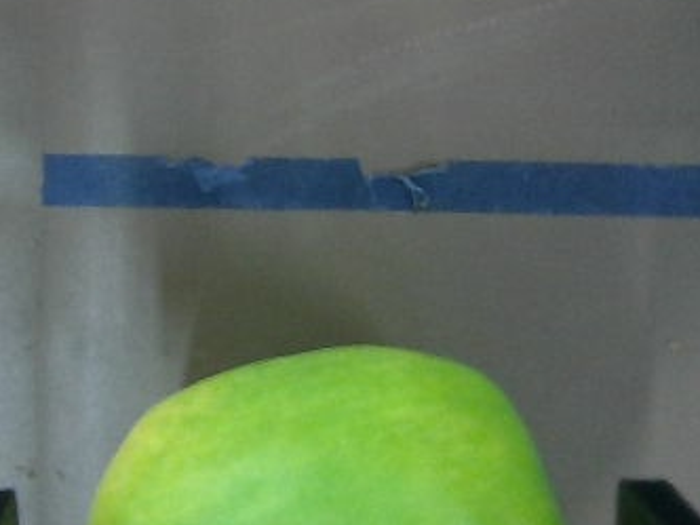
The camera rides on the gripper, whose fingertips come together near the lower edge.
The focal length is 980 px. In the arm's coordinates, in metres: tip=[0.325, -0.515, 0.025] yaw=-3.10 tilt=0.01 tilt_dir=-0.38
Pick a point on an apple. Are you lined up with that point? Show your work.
Apple: at (340, 502)
Going straight down, the gripper lands at: (311, 508)
Error right in the image ≈ 0.004 m
Error up in the image ≈ 0.005 m
Image right, in the arm's axes = (cos(yaw), sin(yaw)) = (cos(-3.10), sin(-3.10)) = (-0.999, -0.042)
Image up, in the arm's axes = (-sin(yaw), cos(yaw)) = (0.042, -0.999)
Move = error right × image right + error up × image up = 0.004 × (-0.999, -0.042) + 0.005 × (0.042, -0.999) = (-0.004, -0.005) m
New position = tip + move = (0.325, -0.515) + (-0.004, -0.005) = (0.321, -0.520) m
Length of the move = √((-0.004)² + (-0.005)²) = 0.006 m
Lined up (within 0.02 m)? 0.006 < 0.02, so yes
